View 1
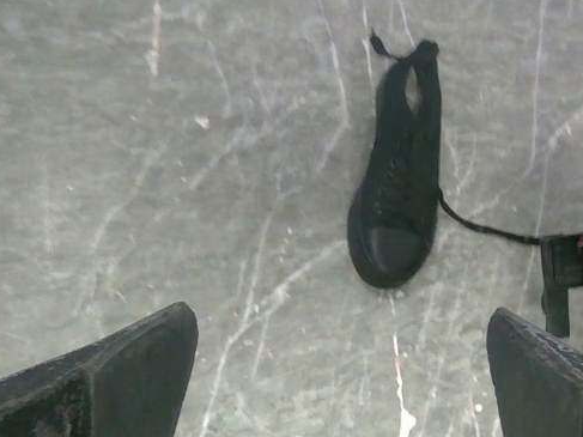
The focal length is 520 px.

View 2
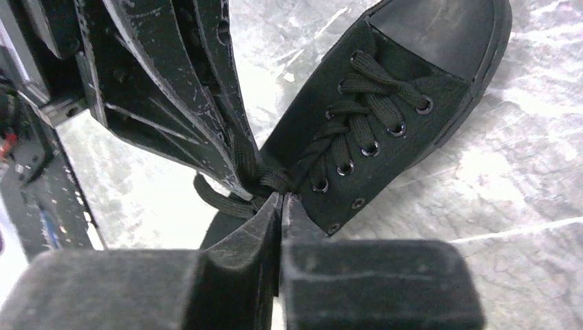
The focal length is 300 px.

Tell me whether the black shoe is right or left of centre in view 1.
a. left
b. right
b. right
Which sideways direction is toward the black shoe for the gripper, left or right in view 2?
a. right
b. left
a. right
